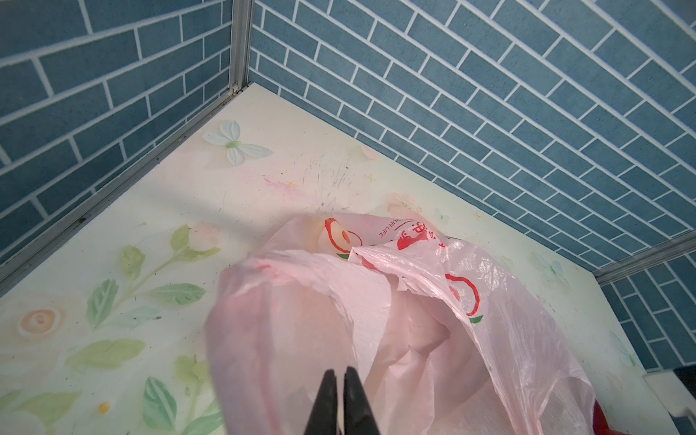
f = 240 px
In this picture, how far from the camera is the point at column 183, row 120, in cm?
48.6 cm from the camera.

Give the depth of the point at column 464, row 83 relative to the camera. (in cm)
52.4 cm.

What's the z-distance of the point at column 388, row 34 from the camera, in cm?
The point at column 388, row 34 sits about 49.5 cm away.

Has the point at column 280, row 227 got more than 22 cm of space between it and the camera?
yes

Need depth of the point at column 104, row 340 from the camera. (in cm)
Roughly 24.0 cm from the viewpoint.

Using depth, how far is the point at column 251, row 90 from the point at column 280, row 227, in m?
Around 0.366 m, point to point.

